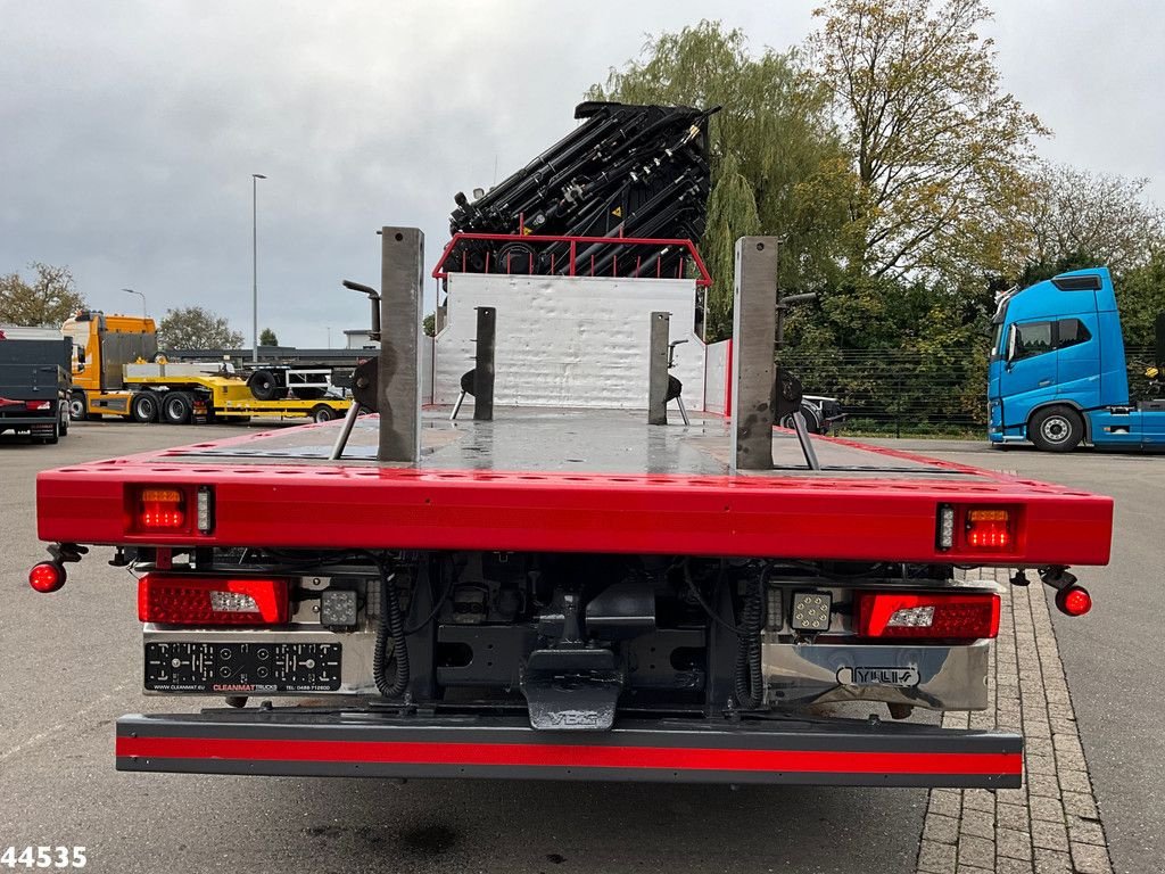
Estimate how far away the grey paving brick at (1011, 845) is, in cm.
298.6
